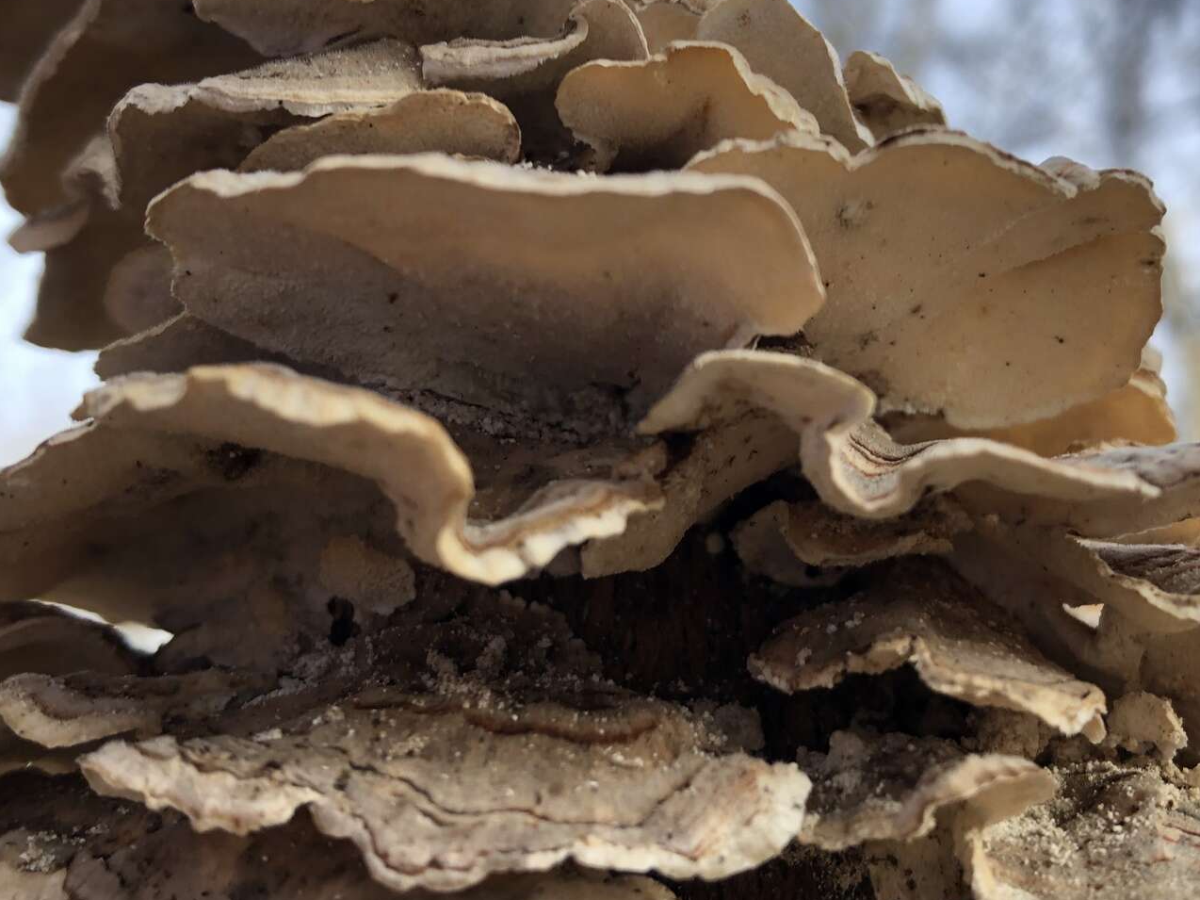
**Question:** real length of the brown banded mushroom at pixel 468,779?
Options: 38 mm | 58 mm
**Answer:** 58 mm

